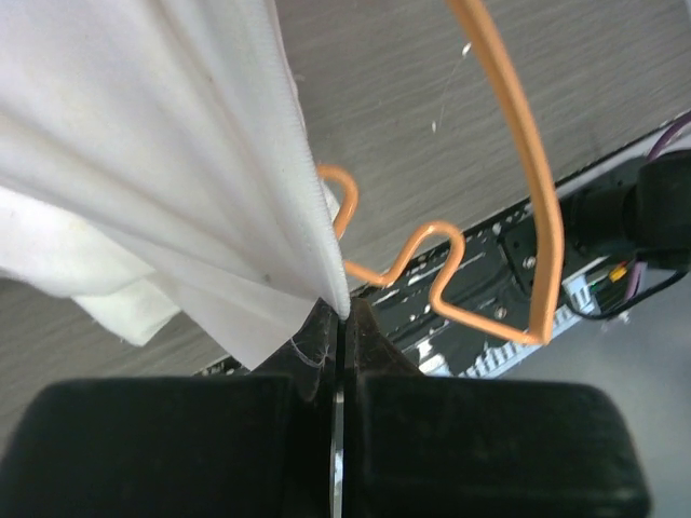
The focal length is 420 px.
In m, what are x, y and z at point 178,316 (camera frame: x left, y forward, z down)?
(0.125, 0.317, 0.042)

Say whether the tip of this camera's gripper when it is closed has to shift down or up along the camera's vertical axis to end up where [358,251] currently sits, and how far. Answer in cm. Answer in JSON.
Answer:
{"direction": "up", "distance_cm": 2.4}

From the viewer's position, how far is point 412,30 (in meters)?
0.37

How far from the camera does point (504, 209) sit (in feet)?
1.30

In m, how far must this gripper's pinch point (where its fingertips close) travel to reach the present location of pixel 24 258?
0.18

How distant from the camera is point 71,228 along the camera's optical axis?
221 millimetres

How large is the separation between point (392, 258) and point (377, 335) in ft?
0.85

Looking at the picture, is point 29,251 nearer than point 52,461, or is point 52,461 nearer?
point 52,461

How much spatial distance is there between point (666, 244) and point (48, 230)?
0.39 m

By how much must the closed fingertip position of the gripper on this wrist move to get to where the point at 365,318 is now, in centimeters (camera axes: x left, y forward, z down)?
(-0.8, -2.7, 0.0)

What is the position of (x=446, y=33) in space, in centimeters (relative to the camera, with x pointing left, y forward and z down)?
(-9.1, 38.1, -20.6)

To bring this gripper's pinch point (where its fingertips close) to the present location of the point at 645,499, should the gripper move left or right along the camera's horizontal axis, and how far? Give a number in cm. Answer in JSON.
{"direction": "right", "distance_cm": 2.4}

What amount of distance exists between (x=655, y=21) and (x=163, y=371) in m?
0.60

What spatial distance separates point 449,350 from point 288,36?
29.8 cm

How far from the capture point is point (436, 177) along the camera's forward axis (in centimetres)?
37.8

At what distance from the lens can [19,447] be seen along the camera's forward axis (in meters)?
0.03

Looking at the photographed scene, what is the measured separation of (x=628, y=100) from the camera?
44.2 cm

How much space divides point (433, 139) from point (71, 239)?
0.29 metres

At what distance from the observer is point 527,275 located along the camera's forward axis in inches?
15.56

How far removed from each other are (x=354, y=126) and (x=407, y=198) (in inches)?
2.97

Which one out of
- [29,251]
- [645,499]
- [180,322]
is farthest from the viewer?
[180,322]

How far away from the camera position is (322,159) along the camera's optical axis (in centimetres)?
34.9

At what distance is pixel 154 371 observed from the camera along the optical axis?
0.31 m

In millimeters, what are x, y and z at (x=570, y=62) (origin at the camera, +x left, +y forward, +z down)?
(-225, 420, -200)

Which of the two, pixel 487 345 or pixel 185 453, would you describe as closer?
pixel 185 453

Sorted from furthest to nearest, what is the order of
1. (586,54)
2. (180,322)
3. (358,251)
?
(586,54)
(358,251)
(180,322)

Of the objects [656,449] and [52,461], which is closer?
[52,461]
